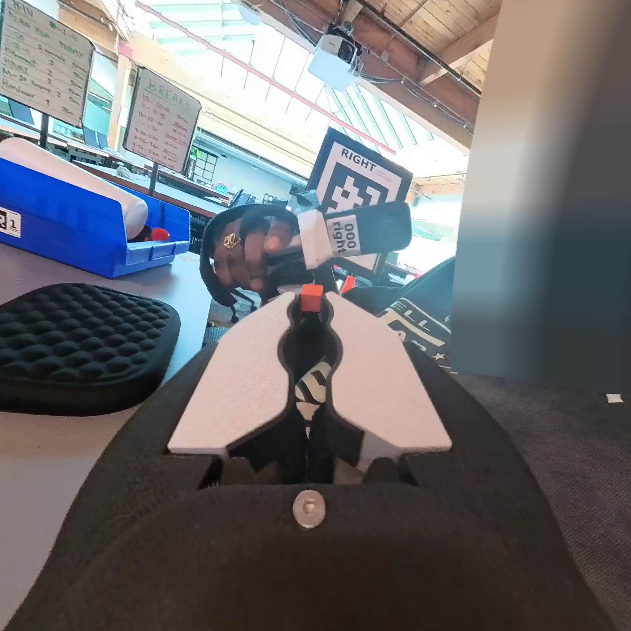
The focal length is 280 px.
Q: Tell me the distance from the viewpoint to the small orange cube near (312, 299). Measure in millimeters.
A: Depth: 132 mm.
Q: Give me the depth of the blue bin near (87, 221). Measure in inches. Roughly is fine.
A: Looks like 13 in.
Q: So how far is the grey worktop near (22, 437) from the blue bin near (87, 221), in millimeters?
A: They're about 289 mm apart.
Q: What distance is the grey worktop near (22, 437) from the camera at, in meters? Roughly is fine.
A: It's about 0.15 m away.
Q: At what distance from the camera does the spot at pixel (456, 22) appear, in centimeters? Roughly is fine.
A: Somewhere near 308 cm.
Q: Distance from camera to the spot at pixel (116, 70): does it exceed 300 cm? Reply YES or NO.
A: YES
